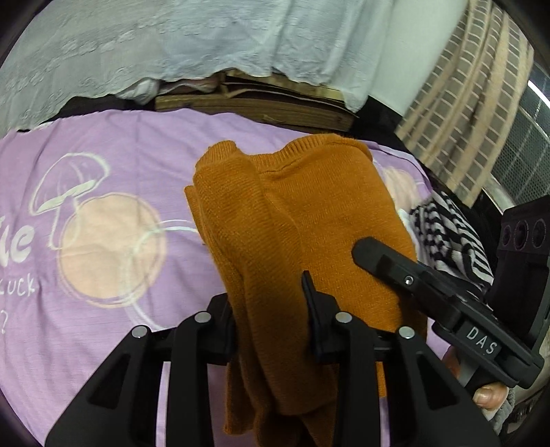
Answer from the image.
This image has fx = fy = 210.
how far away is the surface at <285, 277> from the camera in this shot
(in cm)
9.0 centimeters

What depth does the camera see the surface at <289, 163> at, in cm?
14.7 centimeters

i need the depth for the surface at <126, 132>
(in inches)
10.9 inches

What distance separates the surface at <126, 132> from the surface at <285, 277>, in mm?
368 millimeters

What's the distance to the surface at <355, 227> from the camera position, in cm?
12.4 centimeters

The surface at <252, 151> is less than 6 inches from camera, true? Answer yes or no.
no

